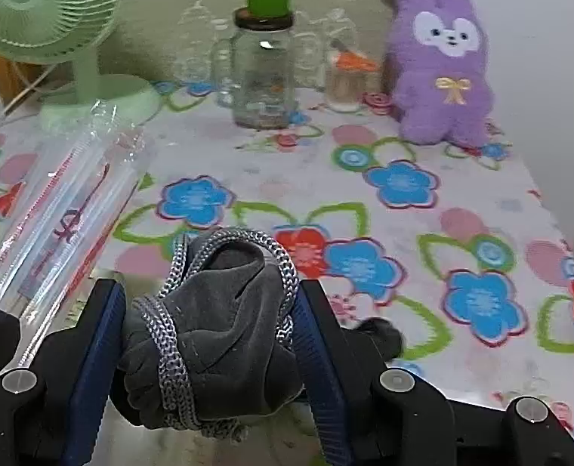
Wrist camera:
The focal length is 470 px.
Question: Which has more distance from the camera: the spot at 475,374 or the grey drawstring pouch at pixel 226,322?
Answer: The spot at 475,374.

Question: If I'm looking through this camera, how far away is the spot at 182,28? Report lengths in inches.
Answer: 24.7 in.

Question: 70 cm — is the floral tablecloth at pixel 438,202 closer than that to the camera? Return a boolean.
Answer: True

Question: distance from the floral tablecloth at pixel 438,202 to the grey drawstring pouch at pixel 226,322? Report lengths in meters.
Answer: 0.401 m.

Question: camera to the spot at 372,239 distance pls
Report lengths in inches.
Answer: 16.9 in.

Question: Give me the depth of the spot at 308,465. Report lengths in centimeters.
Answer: 26.6 cm.

